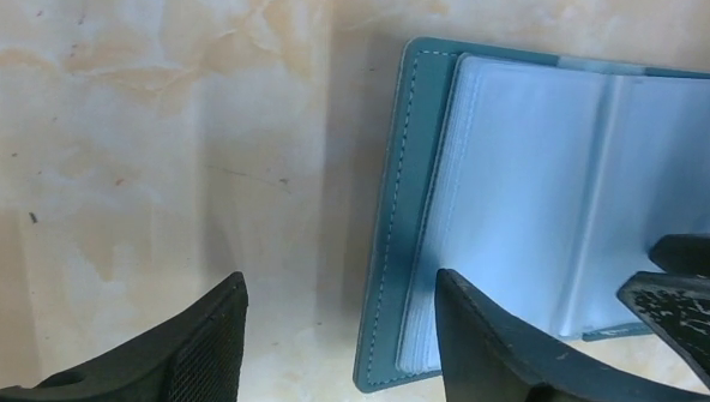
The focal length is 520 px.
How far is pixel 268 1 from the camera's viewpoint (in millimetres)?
137

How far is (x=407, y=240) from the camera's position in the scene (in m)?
0.151

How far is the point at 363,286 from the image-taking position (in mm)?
169

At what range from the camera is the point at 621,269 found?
0.192 metres

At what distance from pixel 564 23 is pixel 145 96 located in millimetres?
128

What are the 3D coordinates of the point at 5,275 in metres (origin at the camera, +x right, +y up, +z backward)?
(-0.093, -0.020, -0.134)

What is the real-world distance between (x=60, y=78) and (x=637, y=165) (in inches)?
7.08

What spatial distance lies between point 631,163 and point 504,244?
5.5 centimetres

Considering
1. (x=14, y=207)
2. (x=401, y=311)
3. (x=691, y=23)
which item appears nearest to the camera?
(x=14, y=207)

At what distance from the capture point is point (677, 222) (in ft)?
0.640

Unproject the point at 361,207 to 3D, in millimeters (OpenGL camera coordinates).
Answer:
(2, -2, -161)

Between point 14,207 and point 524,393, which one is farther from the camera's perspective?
point 14,207

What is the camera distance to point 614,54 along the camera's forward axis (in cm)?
17.5

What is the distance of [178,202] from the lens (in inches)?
5.65

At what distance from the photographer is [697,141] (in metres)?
0.187

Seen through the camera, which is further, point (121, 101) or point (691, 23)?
point (691, 23)

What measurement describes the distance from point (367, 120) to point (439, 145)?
2.3 cm

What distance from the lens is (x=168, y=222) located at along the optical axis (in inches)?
5.67

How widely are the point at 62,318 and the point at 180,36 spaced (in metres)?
0.084

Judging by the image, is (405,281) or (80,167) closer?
(80,167)

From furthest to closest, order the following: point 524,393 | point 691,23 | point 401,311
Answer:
1. point 691,23
2. point 401,311
3. point 524,393

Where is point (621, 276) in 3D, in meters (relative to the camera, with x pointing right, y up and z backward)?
(0.099, -0.028, -0.193)

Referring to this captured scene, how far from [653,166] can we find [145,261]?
0.171 meters
